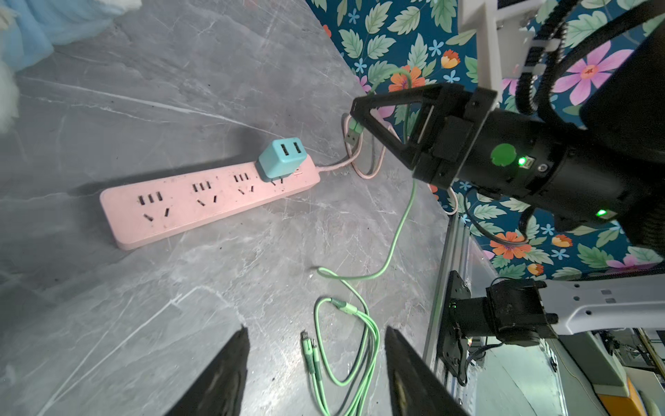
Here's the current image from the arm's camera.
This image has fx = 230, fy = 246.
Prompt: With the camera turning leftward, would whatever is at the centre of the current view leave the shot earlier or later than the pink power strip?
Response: earlier

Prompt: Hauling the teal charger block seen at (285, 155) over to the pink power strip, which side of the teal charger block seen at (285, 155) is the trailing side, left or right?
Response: right

